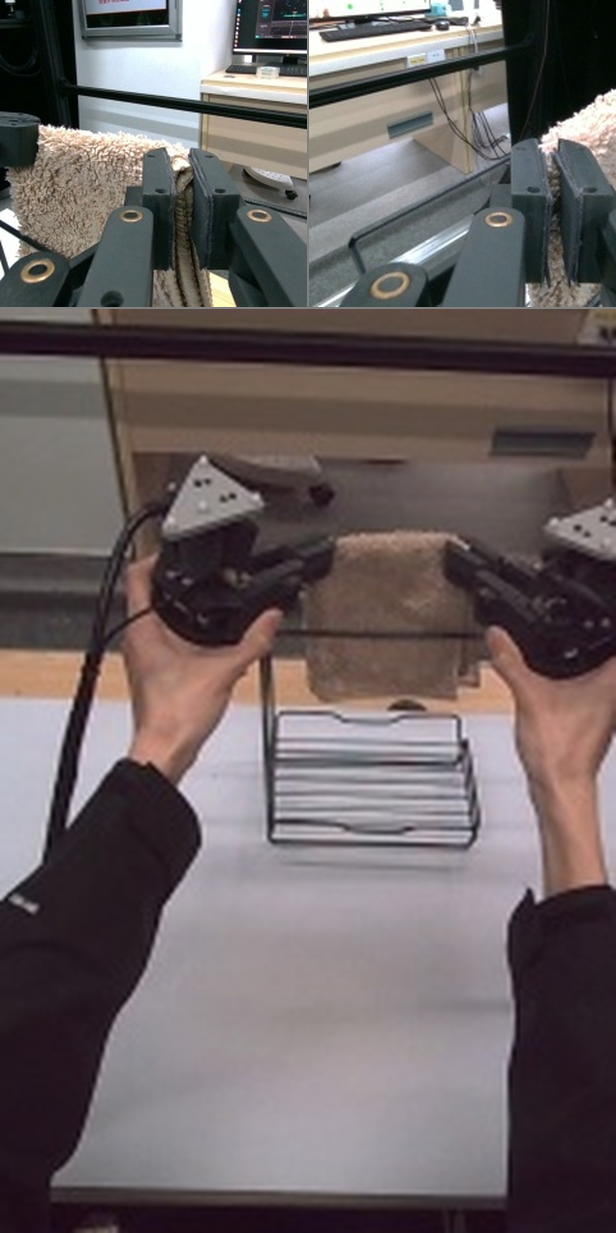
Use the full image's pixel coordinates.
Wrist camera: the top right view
Question: how much behind the point at (608,72) is the point at (495,137)
In meters, please. Leave out the unit.
Answer: 0.8

Question: Estimate the distance from the camera to the point at (362,12). In meters, please. Leave out the unit.
Answer: 1.5

Question: Verify: the point at (311,96) has smaller depth from the camera than the point at (417,164). Answer yes or no.
Answer: Yes

Question: How far is the point at (423,75) from where the picture was taken, in meters? Leave out the unit.
Answer: 1.1

Question: What depth does the camera see the point at (408,7) at, in meters? Leave out the unit.
Answer: 1.6

Question: Report the point-to-point distance between the point at (362,12) and the point at (311,96). In meters, please. Leave out the unit.
Answer: 0.8

